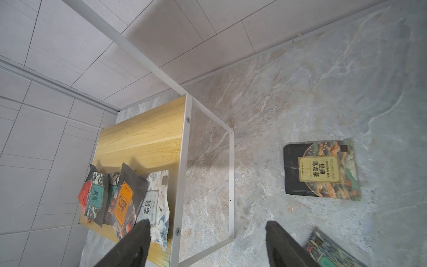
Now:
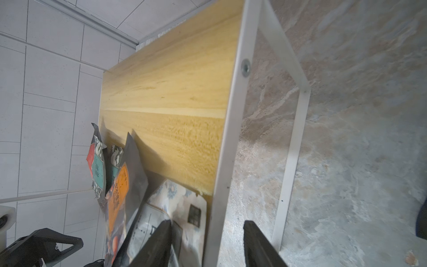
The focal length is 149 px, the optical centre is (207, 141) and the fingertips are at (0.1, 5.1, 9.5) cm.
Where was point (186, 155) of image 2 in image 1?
[166, 157]
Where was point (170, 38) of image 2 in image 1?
[156, 110]
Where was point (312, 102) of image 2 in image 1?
[236, 138]
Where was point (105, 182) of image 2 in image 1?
[105, 200]
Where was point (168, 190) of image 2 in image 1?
[152, 178]
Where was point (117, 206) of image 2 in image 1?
[125, 206]
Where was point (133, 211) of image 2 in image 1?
[140, 201]
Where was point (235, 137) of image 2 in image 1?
[186, 144]
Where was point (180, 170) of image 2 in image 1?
[163, 164]
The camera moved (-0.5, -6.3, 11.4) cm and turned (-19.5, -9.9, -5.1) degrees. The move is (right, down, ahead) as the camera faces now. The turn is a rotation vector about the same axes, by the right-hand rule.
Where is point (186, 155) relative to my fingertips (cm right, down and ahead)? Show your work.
Same point in image 1: (166, 157)
Lens distortion: small
Corrected for the turn = (166, 157) rotated by (19.5, 9.9, 5.1) degrees = (193, 103)
Parallax in y = 103 − 155 = -52 px
Pixels from centre = 103 − 141 = -38 px
Depth = (focal length × move down − pixels from centre × move ahead) / parallax = (149 × (-6.3) − (-38) × 11.4) / (-52) = (-938.7 − (-433.2)) / (-52) = -505.5 / (-52) = 9.7 cm
Right of the camera = (x − centre x) × depth / focal length = (186 − 207) × 9.7 / 149 = -1.4 cm
Down from the camera = (y − centre y) × depth / focal length = (155 − 141) × 9.7 / 149 = 0.9 cm
From the fingertips = (right, down, depth) − fingertips = (-1.4, 0.9, 9.7) − (0.1, 5.1, 9.5) = (-1.5, -4.2, 0.2) cm
Is that point where the fingertips would close? no
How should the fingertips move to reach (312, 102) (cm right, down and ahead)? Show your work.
Same point in image 1: (236, 138)
Lens distortion: small
Corrected for the turn = (236, 138) rotated by (19.5, 9.9, 5.1) degrees = (270, 87)
Parallax in x = 270 − 312 = -42 px
Pixels from centre = 270 − 207 = 63 px
Depth = (focal length × move right − pixels from centre × move ahead) / parallax = (149 × (-0.5) − 63 × 11.4) / (-42) = (-74.5 − 718.2) / (-42) = -792.7 / (-42) = 18.9 cm
Right of the camera ≈ 13.4 cm
Down from the camera ≈ -4.6 cm
From the fingertips = (right, down, depth) − fingertips = (13.4, -4.6, 18.9) − (0.1, 5.1, 9.5) = (13.3, -9.7, 9.4) cm
Is that point where the fingertips would close? no
